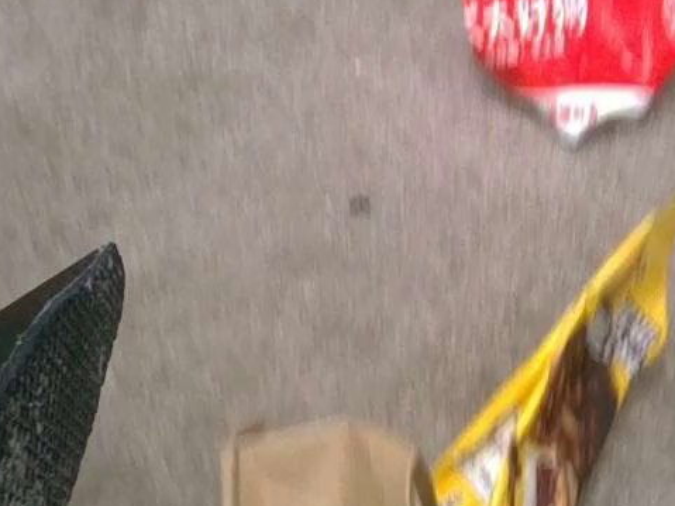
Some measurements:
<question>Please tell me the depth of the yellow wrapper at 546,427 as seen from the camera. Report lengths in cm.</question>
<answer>26.8 cm</answer>
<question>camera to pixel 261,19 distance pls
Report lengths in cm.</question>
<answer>48.0 cm</answer>
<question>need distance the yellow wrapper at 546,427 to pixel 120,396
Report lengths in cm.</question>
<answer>19.2 cm</answer>
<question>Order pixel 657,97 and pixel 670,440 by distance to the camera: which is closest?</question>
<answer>Pixel 670,440</answer>
